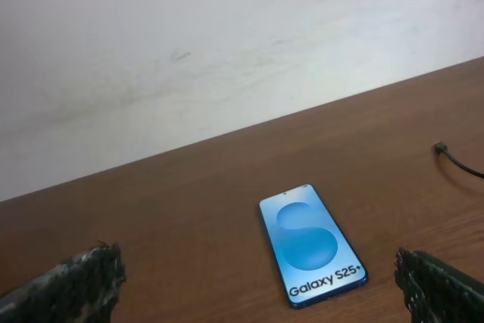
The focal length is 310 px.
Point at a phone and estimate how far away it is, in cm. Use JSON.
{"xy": [323, 271], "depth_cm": 28.1}
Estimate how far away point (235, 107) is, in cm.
60.7
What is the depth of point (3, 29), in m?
0.490
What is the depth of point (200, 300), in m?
0.295
